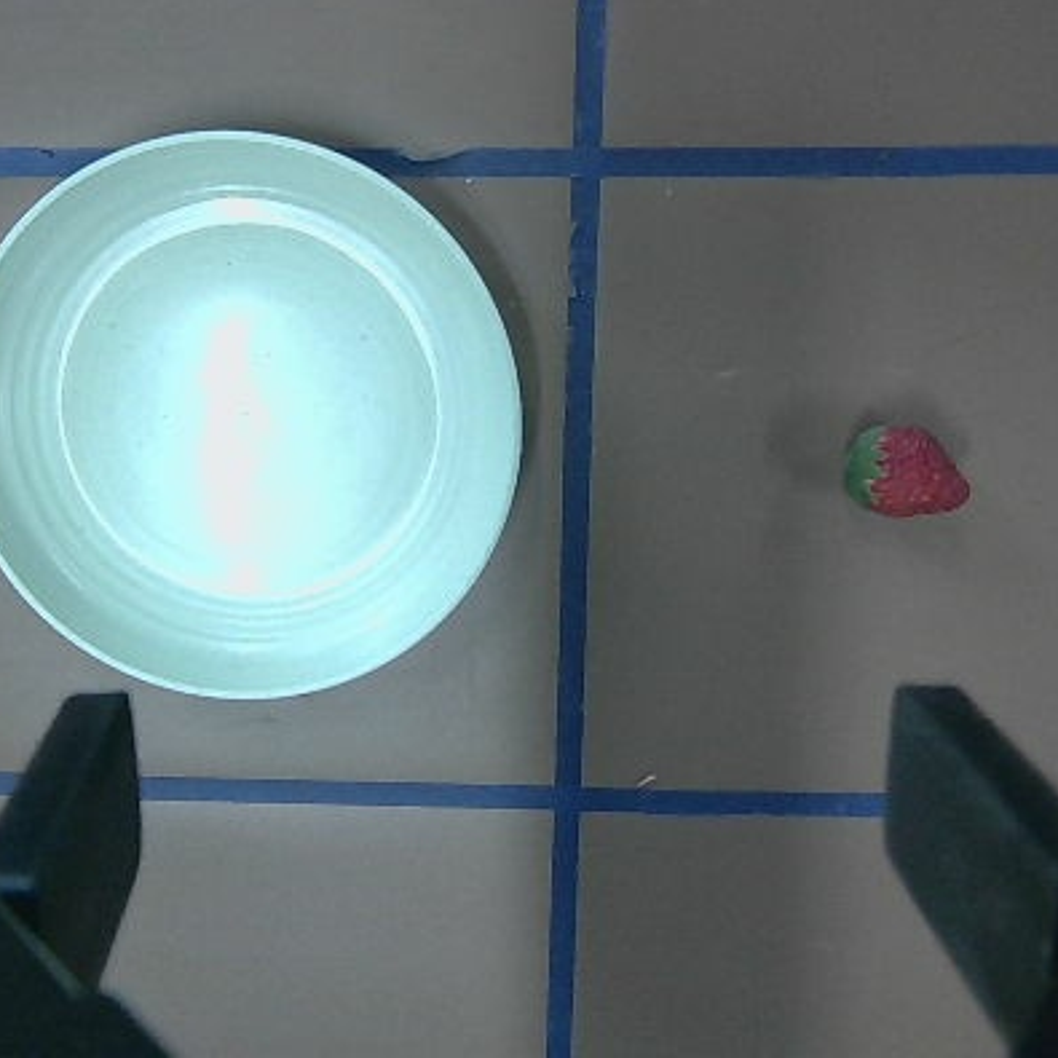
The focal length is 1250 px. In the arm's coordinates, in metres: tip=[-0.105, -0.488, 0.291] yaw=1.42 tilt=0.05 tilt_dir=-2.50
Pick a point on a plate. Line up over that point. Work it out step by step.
Plate: at (242, 421)
Where the gripper would land: (501, 389)
Gap right in the image ≈ -0.092 m
Gap up in the image ≈ -0.013 m
Image right, in the arm's axes = (cos(yaw), sin(yaw)) = (cos(1.42), sin(1.42)) = (0.150, 0.989)
Image up, in the arm's axes = (-sin(yaw), cos(yaw)) = (-0.989, 0.150)
Move = gap right × image right + gap up × image up = -0.092 × (0.150, 0.989) + (-0.013) × (-0.989, 0.150) = (-0.001, -0.093) m
Goal = tip + move = (-0.105, -0.488) + (-0.001, -0.093) = (-0.106, -0.581) m
Length of the move = √((-0.001)² + (-0.093)²) = 0.093 m
Lined up to begin with (within 0.02 m)? 0.093 ≥ 0.02, so no
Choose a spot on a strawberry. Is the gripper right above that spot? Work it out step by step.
Strawberry: at (901, 475)
Where the gripper would land: (501, 389)
Gap right in the image ≈ 0.131 m
Gap up in the image ≈ -0.029 m
Image right, in the arm's axes = (cos(yaw), sin(yaw)) = (cos(1.42), sin(1.42)) = (0.150, 0.989)
Image up, in the arm's axes = (-sin(yaw), cos(yaw)) = (-0.989, 0.150)
Move = gap right × image right + gap up × image up = 0.131 × (0.150, 0.989) + (-0.029) × (-0.989, 0.150) = (0.048, 0.125) m
Goal = tip + move = (-0.105, -0.488) + (0.048, 0.125) = (-0.057, -0.363) m
Length of the move = √(0.048² + 0.125²) = 0.134 m
Lined up (within 0.02 m)? 0.134 ≥ 0.02, so no
